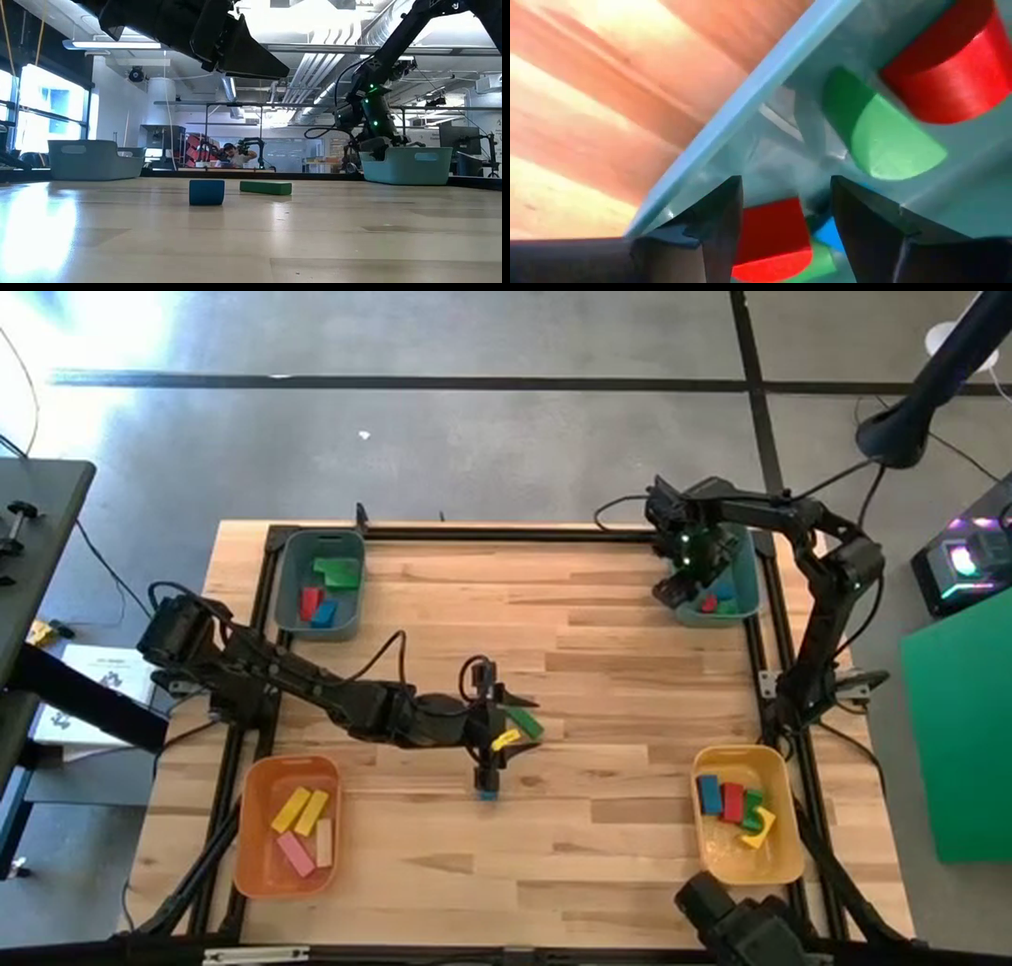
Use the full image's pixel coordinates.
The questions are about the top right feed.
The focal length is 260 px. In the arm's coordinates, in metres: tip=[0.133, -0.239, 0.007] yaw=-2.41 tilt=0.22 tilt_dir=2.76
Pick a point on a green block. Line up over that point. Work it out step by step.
Green block: pixel (878, 137)
Where the gripper would land: (784, 162)
Gap right in the image ~ 0.026 m
Gap up in the image ~ 0.030 m
Image right, in the arm's axes = (cos(yaw), sin(yaw)) = (cos(-2.41), sin(-2.41)) = (-0.744, -0.668)
Image up, in the arm's axes = (-sin(yaw), cos(yaw)) = (0.668, -0.744)
Move = gap right * image right + gap up * image up = 0.026 * (-0.744, -0.668) + 0.030 * (0.668, -0.744) = (0.001, -0.040) m
Target = tip + move = (0.133, -0.239) + (0.001, -0.040) = (0.134, -0.279) m
Distance to move = sqrt(0.001**2 + (-0.040)**2) = 0.040 m
Lined up before the move (within 0.02 m)? 0.040 >= 0.02, so no
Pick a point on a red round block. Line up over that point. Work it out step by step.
Red round block: pixel (949, 70)
Where the gripper would land: (784, 162)
Gap right in the image ~ 0.050 m
Gap up in the image ~ 0.049 m
Image right, in the arm's axes = (cos(yaw), sin(yaw)) = (cos(-2.41), sin(-2.41)) = (-0.744, -0.668)
Image up, in the arm's axes = (-sin(yaw), cos(yaw)) = (0.668, -0.744)
Move = gap right * image right + gap up * image up = 0.050 * (-0.744, -0.668) + 0.049 * (0.668, -0.744) = (-0.004, -0.070) m
Target = tip + move = (0.133, -0.239) + (-0.004, -0.070) = (0.129, -0.309) m
Distance to move = sqrt((-0.004)**2 + (-0.070)**2) = 0.070 m
Lined up before the move (within 0.02 m)? 0.070 >= 0.02, so no
